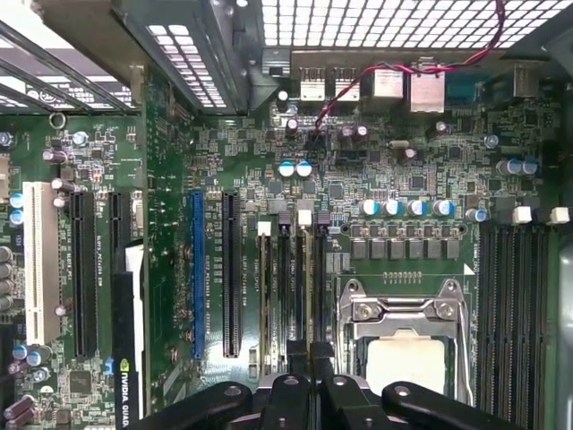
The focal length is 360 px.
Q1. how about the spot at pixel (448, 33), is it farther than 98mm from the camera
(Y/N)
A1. Y.

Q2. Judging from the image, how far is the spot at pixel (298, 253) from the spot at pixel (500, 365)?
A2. 132mm.

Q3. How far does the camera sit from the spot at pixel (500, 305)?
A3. 200mm.

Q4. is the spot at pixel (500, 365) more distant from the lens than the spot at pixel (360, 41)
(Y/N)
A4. Y.

